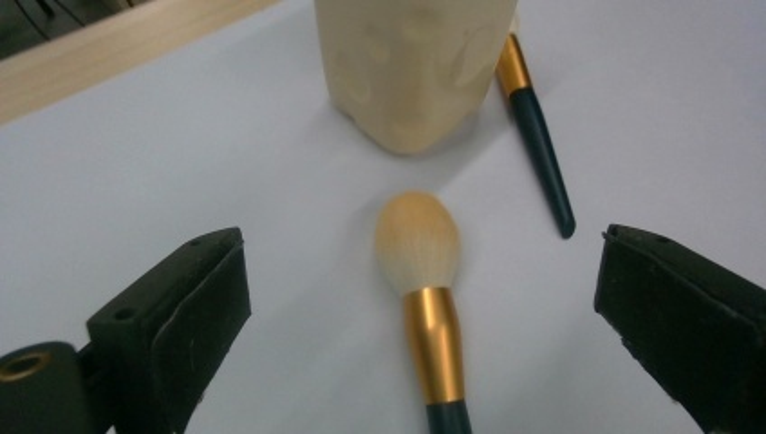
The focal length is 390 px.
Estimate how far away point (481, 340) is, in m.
0.187
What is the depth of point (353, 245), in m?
0.208
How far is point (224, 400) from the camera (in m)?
0.172
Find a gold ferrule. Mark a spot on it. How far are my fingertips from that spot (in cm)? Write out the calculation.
Where the fingertips would meet: at (417, 243), depth ≈ 11.4 cm
Gold ferrule: at (432, 326), depth ≈ 16.3 cm
Ahead = object depth − fingertip depth = 16.3 − 11.4 = 4.9 cm
Right of the fingertips ≈ 1.1 cm
Down from the fingertips ≈ 3.8 cm
Straight-line distance = √(ahead² + right² + down²) = √(4.9² + 1.1² + 3.8²) = 6.3 cm
